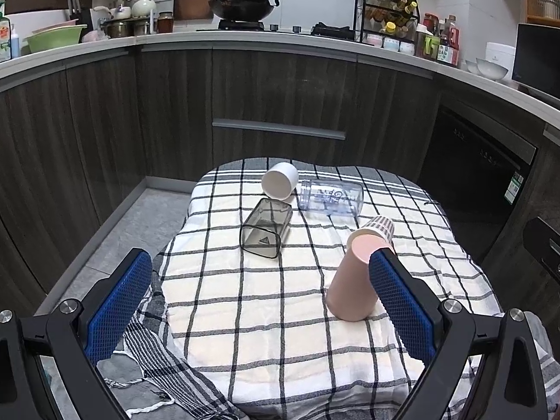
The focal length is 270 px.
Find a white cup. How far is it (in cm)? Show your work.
Location: (279, 183)
Opposite edges: (268, 169), (292, 192)
Size in pixels = sqrt((292 - 268)**2 + (192 - 169)**2) = 33 px
Actual size ~ 6.7 cm
Distance from the camera = focal length * actual size / size in pixels = 270 * 6.7 / 33 = 54.8 cm
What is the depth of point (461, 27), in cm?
87.3
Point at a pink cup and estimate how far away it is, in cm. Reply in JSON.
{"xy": [351, 296], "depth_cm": 29.2}
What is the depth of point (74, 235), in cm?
79.8
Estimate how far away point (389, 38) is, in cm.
112.2
